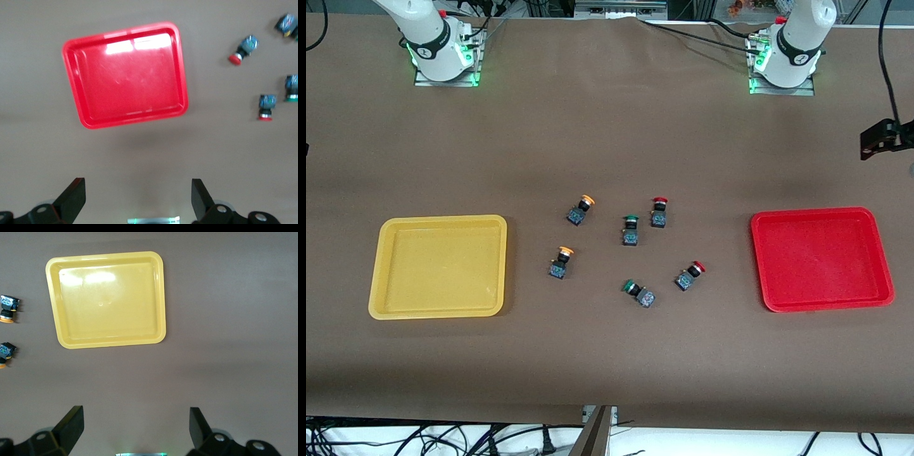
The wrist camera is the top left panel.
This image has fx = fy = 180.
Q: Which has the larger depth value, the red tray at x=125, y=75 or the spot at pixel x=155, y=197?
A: The spot at pixel x=155, y=197.
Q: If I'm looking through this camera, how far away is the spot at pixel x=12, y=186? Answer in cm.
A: Roughly 64.9 cm.
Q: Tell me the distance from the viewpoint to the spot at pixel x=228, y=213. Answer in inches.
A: Roughly 4.0 in.
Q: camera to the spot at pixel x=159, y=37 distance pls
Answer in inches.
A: Roughly 20.2 in.
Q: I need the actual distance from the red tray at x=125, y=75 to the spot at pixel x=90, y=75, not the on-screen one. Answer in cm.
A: Roughly 10.6 cm.
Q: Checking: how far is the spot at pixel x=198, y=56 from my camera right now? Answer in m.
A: Roughly 0.526 m.
